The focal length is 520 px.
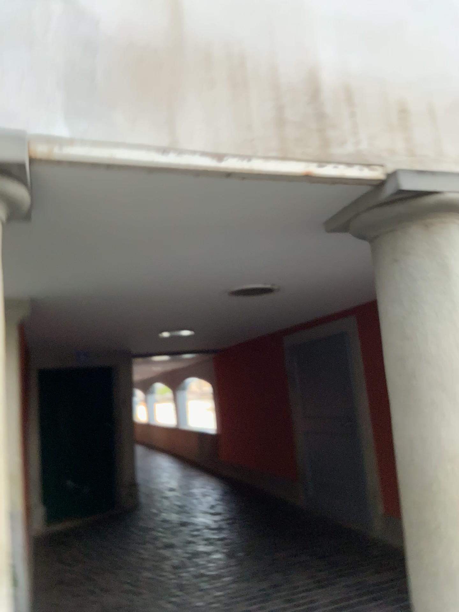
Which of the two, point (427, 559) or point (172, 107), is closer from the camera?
point (172, 107)

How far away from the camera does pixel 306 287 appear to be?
12.0 ft

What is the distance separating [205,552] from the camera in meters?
4.50

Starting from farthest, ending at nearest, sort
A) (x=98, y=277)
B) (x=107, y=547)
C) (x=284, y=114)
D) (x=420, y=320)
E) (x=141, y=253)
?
(x=107, y=547), (x=98, y=277), (x=141, y=253), (x=420, y=320), (x=284, y=114)

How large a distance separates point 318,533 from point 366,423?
3.76 ft

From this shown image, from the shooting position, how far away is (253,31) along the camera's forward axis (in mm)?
1737

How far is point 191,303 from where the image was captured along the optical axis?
403cm

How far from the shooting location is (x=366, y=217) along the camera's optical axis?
194 cm

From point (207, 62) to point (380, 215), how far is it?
82 cm

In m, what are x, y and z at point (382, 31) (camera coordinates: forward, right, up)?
(1.95, 0.58, 1.01)

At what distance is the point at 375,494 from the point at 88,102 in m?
4.38

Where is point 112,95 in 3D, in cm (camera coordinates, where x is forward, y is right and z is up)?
(151, -34, 60)

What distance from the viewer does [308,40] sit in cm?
181

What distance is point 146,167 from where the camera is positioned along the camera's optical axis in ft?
5.17

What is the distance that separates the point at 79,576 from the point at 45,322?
6.73ft

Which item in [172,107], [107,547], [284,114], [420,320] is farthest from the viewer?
[107,547]

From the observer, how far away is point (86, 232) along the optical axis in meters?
2.13

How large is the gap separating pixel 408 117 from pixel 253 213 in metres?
0.67

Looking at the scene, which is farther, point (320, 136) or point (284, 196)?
point (284, 196)

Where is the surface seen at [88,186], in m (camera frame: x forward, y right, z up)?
(1.69, -0.46, 0.37)

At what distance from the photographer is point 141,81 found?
1.55 meters

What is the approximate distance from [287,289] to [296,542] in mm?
2440

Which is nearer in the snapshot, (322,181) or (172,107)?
(172,107)
